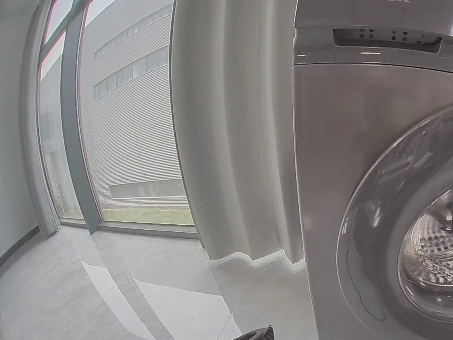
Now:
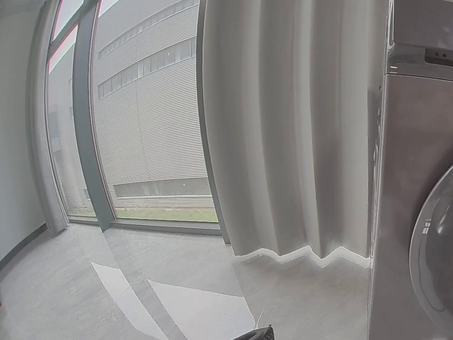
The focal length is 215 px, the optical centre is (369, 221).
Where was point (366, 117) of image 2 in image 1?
hidden
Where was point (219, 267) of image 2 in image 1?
[197, 271]
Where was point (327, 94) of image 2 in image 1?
[292, 94]
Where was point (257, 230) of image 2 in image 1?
[230, 234]
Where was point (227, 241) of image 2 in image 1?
[202, 245]
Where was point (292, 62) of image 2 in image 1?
[259, 62]
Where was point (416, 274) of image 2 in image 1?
[351, 292]
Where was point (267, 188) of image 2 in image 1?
[236, 192]
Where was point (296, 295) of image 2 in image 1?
[263, 301]
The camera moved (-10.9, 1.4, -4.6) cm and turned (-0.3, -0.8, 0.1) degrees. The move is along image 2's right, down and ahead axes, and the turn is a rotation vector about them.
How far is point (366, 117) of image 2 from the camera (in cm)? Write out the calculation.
In image 1: hidden, so can't triangulate
Depth by eye ~ 73.8 cm
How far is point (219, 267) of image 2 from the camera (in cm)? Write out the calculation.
In image 1: (197, 271)
Lens distortion: too large to triangulate
Depth by eye ~ 94.0 cm
